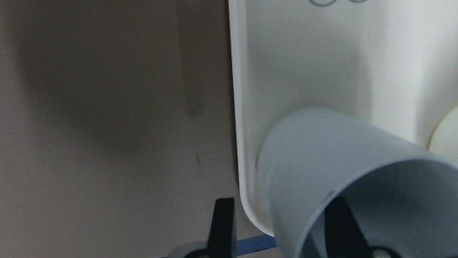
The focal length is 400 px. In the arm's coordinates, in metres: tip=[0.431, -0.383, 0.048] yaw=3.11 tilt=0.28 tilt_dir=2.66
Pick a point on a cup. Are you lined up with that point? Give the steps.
Cup: pixel (416, 204)
Going straight down, the gripper lands at: (280, 222)
Gap right in the picture ≈ 0.068 m
Gap up in the picture ≈ -0.008 m (as if seen from straight overhead; perspective puts the point's pixel above the landing spot)
Picture right, in the arm's axes = (cos(yaw), sin(yaw)) = (cos(3.11), sin(3.11)) = (-1.000, 0.032)
Picture up, in the arm's axes = (-sin(yaw), cos(yaw)) = (-0.032, -1.000)
Move = gap right × picture right + gap up × picture up = 0.068 × (-1.000, 0.032) + (-0.008) × (-0.032, -1.000) = (-0.068, 0.010) m
Target = tip + move = (0.431, -0.383) + (-0.068, 0.010) = (0.363, -0.373) m
Distance to move = √((-0.068)² + 0.010²) = 0.069 m
Lined up (within 0.02 m)? 0.069 ≥ 0.02, so no
